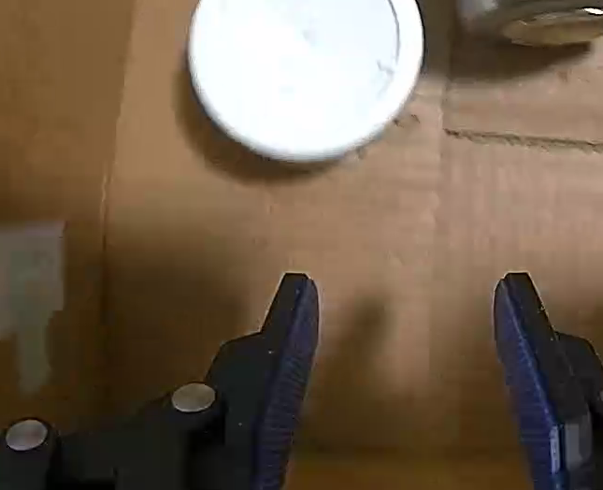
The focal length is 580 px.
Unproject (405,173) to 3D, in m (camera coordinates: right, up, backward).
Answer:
(0.034, 0.023, -0.185)

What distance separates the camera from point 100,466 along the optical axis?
0.075 m

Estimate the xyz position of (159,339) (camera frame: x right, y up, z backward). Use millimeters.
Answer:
(-50, -34, -197)

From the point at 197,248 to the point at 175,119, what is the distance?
0.044 metres

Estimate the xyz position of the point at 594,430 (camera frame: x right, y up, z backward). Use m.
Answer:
(0.041, -0.029, -0.074)

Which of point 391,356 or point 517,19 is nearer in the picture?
point 517,19

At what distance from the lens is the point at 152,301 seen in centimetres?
19.6

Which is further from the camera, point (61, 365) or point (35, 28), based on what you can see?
point (61, 365)

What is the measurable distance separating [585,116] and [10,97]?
0.181m

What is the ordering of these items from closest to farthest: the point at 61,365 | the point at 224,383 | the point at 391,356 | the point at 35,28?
the point at 224,383 < the point at 35,28 < the point at 61,365 < the point at 391,356

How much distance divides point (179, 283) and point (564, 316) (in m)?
0.133

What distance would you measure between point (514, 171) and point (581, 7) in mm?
67

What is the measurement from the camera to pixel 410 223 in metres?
0.187

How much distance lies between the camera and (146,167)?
19.1 centimetres

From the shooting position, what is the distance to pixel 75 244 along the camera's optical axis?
17.3 cm

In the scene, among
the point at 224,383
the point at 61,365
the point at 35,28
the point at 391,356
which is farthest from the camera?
the point at 391,356

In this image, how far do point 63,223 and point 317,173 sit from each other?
8.3cm

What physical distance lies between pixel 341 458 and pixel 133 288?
0.092 metres

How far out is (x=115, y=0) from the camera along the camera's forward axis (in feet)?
0.561

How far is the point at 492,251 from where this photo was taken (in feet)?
0.611

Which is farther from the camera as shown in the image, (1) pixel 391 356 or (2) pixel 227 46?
(1) pixel 391 356

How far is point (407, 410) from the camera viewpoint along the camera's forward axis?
194mm

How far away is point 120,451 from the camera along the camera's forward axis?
76mm
